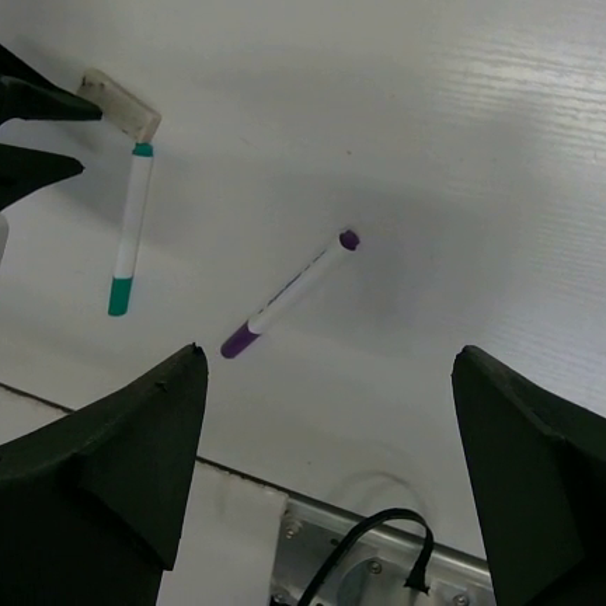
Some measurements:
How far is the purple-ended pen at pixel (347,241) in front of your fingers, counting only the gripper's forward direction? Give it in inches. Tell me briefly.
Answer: About 5.7 inches along the axis.
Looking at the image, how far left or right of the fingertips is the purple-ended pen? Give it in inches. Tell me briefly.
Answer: About 0.3 inches to the right.
